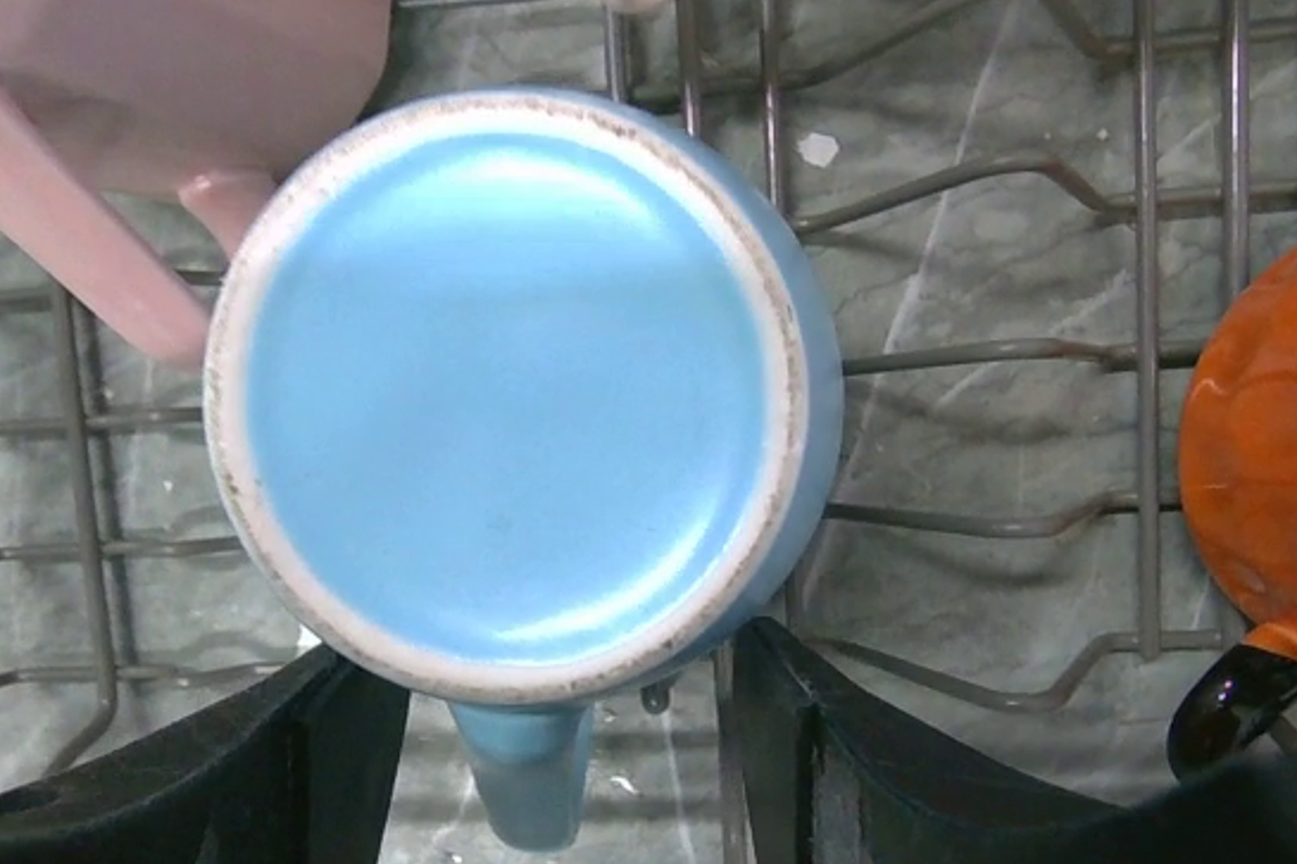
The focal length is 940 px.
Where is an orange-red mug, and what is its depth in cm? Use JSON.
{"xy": [1264, 439], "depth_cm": 15.0}
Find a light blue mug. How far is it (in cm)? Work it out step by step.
Position in the image: (524, 384)
Endpoints: (292, 178), (738, 624)
Size in pixels = √((738 - 292)² + (624 - 178)²) = 631 px
Real size ≈ 6.0 cm
Depth = focal length · real size / size in pixels = 940 · 6.0 / 631 = 8.9 cm
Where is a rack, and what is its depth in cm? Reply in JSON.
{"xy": [84, 422], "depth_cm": 21.3}
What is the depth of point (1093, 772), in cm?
19.8
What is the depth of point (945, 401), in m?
0.193
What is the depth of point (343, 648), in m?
0.090
